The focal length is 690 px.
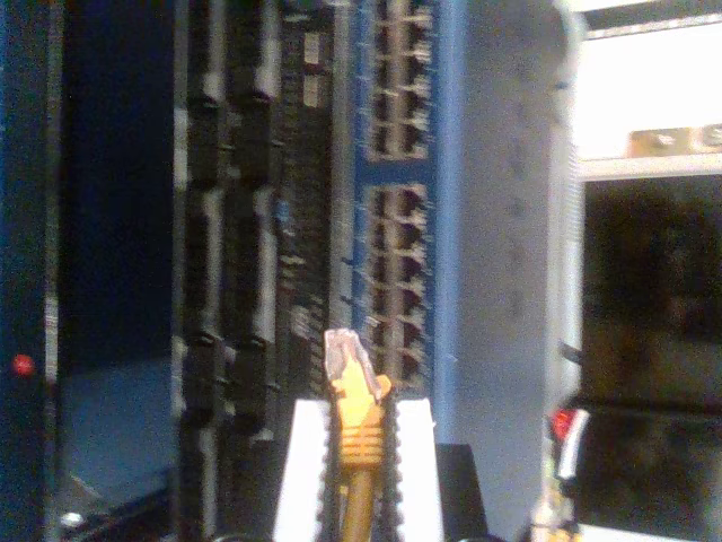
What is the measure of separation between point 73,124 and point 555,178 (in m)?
0.33

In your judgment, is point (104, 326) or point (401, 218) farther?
point (104, 326)

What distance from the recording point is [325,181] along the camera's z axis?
0.29 metres

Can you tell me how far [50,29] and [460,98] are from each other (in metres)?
0.24

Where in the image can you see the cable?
[359,434]

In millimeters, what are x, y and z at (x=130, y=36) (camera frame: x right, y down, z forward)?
(-146, -142, 423)

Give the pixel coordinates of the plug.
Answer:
(341, 353)

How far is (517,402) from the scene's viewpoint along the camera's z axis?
16.06 inches

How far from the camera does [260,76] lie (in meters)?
0.30

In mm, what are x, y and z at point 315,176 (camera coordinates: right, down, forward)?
(-23, -40, 295)

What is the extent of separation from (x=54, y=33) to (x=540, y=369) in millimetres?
362

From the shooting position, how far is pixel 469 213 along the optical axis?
31.0cm

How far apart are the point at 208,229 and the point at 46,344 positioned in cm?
14.2

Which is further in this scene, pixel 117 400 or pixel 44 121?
pixel 117 400

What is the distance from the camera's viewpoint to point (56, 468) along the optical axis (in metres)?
0.40

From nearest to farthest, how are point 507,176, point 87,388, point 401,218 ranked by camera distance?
point 401,218 → point 507,176 → point 87,388

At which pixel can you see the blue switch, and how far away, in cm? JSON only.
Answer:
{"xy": [397, 226], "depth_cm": 29.1}

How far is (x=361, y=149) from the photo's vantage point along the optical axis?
295mm

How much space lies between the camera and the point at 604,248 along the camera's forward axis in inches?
34.88

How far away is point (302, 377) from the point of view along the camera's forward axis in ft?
0.98
